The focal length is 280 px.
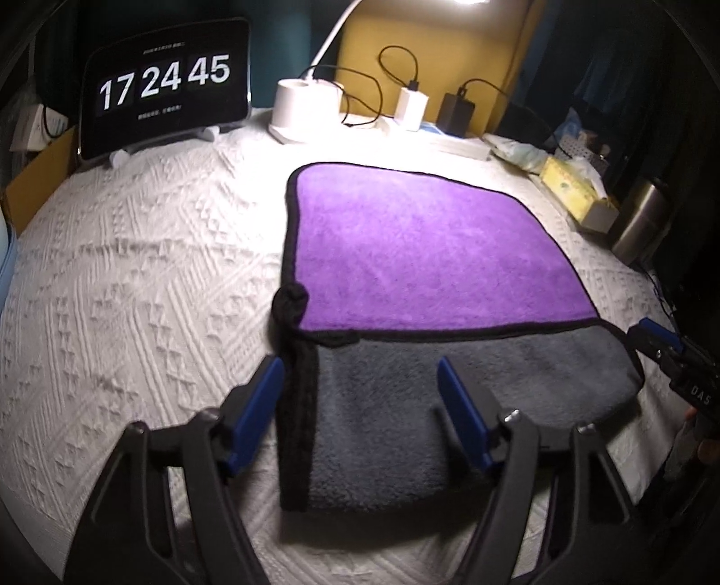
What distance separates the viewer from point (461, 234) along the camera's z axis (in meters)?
0.235

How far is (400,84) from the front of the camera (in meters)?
0.357

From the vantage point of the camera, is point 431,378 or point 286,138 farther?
point 286,138

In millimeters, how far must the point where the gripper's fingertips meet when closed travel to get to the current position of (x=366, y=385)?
12

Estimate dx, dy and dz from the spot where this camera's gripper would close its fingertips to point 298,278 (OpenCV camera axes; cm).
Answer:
(-3.7, -4.2, 3.8)

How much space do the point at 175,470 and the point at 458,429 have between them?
12.6cm

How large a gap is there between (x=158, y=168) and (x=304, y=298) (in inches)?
9.70

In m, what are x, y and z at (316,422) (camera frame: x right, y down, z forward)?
(-0.017, 0.053, 0.100)

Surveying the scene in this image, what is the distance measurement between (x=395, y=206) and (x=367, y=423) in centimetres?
18.9

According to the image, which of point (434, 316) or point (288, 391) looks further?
point (434, 316)

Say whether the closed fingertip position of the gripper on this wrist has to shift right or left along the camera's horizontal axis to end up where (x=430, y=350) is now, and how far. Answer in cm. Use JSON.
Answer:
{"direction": "right", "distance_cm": 4.0}

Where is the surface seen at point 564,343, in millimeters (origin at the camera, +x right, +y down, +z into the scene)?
(162, 42, 170)

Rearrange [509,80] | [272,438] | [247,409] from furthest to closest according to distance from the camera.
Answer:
[509,80], [272,438], [247,409]

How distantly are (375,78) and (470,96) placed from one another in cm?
16.7

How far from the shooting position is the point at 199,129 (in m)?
0.272

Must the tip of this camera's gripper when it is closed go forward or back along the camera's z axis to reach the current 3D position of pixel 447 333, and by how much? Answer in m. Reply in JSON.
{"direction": "forward", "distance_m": 0.030}

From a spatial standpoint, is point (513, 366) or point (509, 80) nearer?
point (513, 366)

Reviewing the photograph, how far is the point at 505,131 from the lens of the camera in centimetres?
45.0

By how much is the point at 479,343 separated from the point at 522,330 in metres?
0.046

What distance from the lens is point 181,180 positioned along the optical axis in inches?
8.47

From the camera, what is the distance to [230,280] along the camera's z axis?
0.525 feet

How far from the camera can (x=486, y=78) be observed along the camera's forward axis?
323 millimetres

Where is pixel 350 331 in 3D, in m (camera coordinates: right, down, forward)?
(-0.004, 0.022, 0.146)

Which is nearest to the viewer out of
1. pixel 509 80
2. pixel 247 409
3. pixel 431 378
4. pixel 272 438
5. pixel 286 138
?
pixel 247 409

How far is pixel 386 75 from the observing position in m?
0.344

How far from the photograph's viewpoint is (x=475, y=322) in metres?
0.173

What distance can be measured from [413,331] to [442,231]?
115mm
